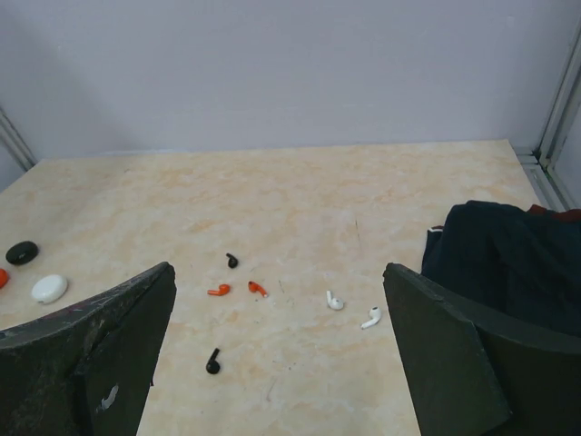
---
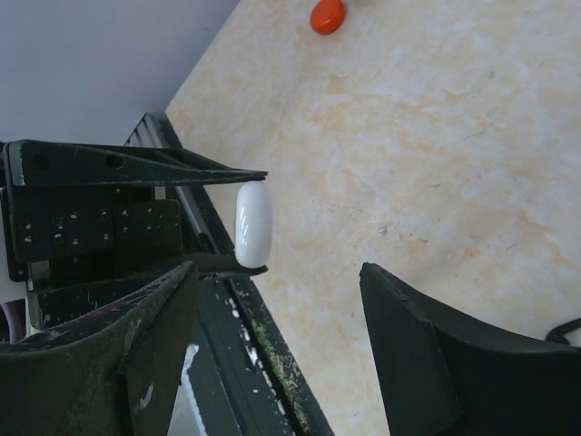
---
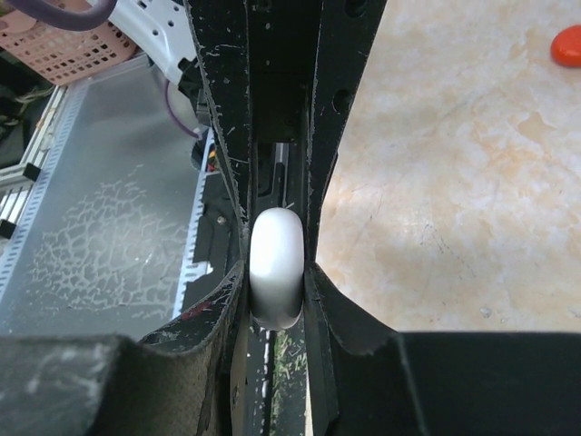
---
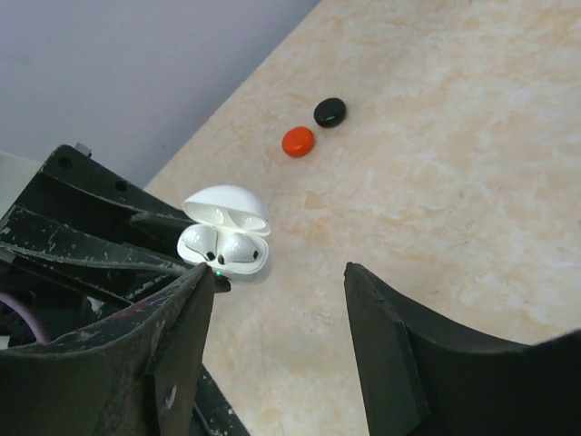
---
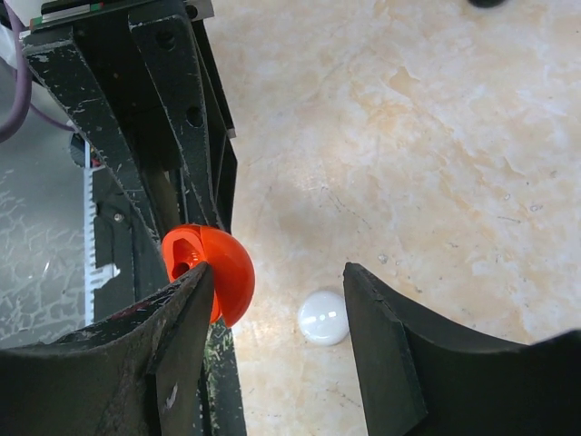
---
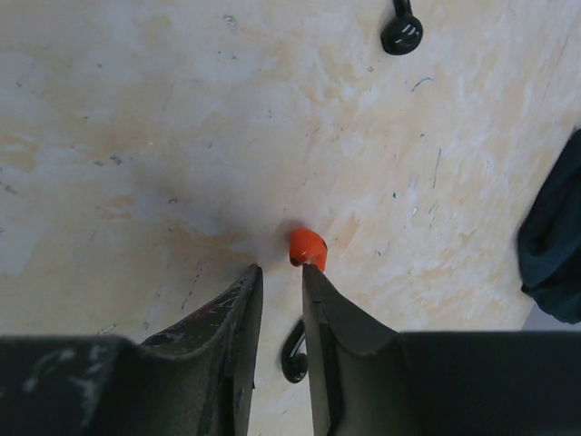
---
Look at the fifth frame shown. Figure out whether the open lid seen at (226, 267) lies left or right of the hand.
left
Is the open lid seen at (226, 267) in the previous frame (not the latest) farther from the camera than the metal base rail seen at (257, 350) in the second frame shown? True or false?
false
